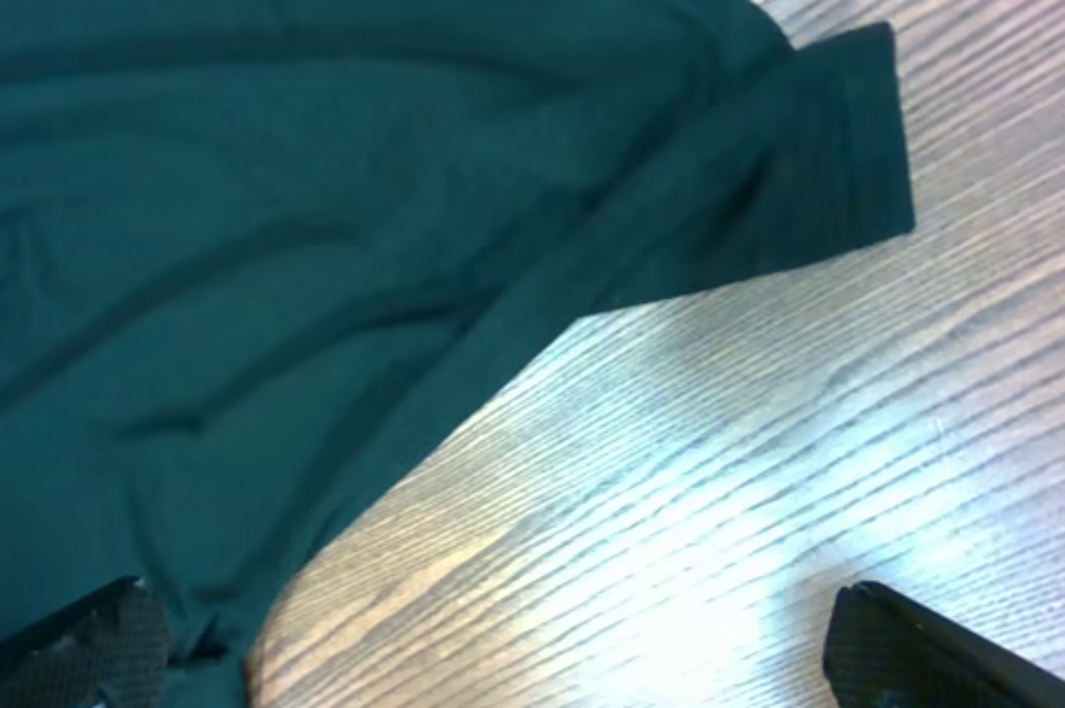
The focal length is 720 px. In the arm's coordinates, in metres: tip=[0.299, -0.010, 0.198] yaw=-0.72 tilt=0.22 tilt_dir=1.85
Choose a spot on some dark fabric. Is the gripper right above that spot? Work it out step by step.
Dark fabric: at (240, 196)
Spot straight below the gripper: (594, 294)
Offset right in the image ≈ -0.153 m
Offset up in the image ≈ 0.035 m
Image right, in the arm's axes = (cos(yaw), sin(yaw)) = (cos(-0.72), sin(-0.72)) = (0.752, -0.659)
Image up, in the arm's axes = (-sin(yaw), cos(yaw)) = (0.659, 0.752)
Move = offset right · image right + offset up · image up = -0.153 · (0.752, -0.659) + 0.035 · (0.659, 0.752) = (-0.092, 0.127) m
Target = tip + move = (0.299, -0.010) + (-0.092, 0.127) = (0.207, 0.117) m
Length of the move = √((-0.092)² + 0.127²) = 0.157 m
Lined up (within 0.02 m)? 0.157 ≥ 0.02, so no
